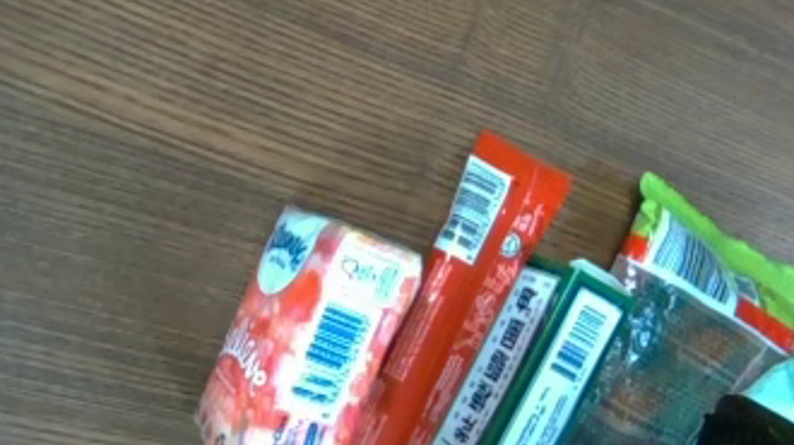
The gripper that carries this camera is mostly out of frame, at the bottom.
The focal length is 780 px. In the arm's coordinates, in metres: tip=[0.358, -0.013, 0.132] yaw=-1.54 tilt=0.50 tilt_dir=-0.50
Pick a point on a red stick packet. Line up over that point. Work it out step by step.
Red stick packet: at (513, 188)
Spot straight below the gripper: (183, 262)
Offset right in the picture ≈ 0.105 m
Offset up in the picture ≈ 0.022 m
Picture right, in the arm's axes = (cos(yaw), sin(yaw)) = (cos(-1.54), sin(-1.54)) = (0.031, -1.000)
Picture up, in the arm's axes = (-sin(yaw), cos(yaw)) = (1.000, 0.031)
Move = offset right × picture right + offset up × picture up = 0.105 × (0.031, -1.000) + 0.022 × (1.000, 0.031) = (0.025, -0.104) m
Target = tip + move = (0.358, -0.013) + (0.025, -0.104) = (0.383, -0.117) m
Distance to move = √(0.025² + (-0.104)²) = 0.107 m
Lined up to begin with (within 0.02 m)? 0.107 ≥ 0.02, so no
